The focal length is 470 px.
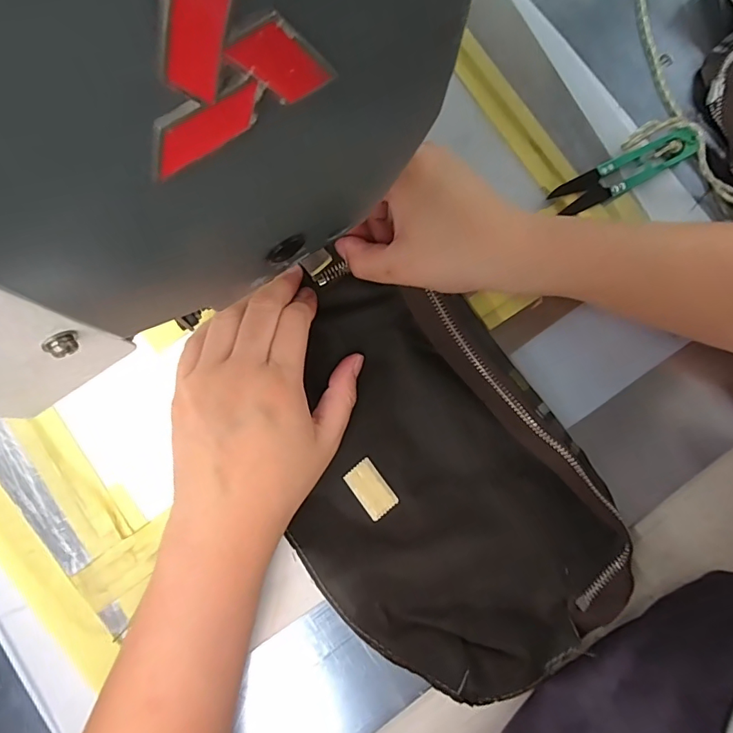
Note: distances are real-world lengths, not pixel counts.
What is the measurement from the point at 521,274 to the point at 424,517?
14.1 centimetres

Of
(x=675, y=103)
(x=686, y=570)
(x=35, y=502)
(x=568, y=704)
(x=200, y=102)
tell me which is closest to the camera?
(x=200, y=102)

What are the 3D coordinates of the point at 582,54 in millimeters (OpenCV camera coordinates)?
(146, -211, 319)

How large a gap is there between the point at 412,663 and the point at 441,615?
0.03 metres

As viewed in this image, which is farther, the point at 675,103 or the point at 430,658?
the point at 675,103

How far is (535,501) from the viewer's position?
0.868ft

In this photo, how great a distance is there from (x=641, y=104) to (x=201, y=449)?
0.35 meters

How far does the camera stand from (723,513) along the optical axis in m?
0.29

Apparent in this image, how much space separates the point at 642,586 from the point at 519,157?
10.95 inches

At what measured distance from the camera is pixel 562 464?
10.31 inches

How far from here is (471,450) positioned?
271mm

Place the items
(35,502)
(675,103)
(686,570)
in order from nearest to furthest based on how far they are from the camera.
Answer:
(35,502), (686,570), (675,103)

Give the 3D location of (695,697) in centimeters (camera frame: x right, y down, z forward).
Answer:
(14.6, 14.7, 20.9)

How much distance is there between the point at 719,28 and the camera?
324 millimetres

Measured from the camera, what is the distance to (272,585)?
264 millimetres

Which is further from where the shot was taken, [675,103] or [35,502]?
[675,103]

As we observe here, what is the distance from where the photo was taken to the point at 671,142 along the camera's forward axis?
30.4 cm

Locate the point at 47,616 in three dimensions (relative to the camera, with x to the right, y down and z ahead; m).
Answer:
(-0.170, 0.134, 0.252)

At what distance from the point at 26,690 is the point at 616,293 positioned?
37.5 centimetres

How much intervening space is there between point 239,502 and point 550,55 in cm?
34.0

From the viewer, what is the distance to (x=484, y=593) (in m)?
0.26

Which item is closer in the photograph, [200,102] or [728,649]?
[200,102]

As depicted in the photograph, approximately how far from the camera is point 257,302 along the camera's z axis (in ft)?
0.80
